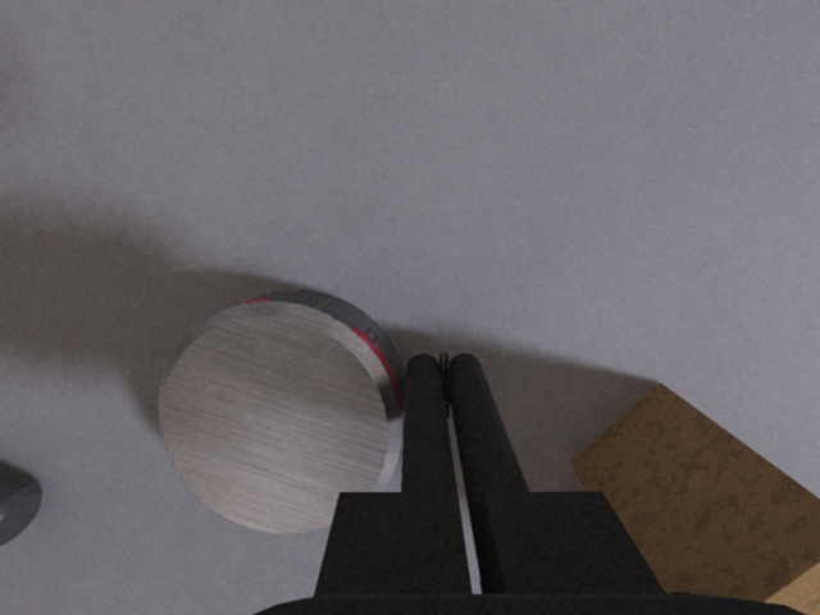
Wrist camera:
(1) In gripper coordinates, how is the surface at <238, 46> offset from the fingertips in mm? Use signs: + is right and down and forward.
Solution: -74, -114, 29
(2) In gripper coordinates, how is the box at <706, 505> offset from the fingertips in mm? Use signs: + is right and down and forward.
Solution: 65, 15, -48
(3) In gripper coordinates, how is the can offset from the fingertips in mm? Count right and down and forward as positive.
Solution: -53, 5, -17
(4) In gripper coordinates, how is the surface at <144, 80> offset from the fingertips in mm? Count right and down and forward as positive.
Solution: -111, -104, 31
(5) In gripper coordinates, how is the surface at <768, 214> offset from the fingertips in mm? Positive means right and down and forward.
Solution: 112, -56, 10
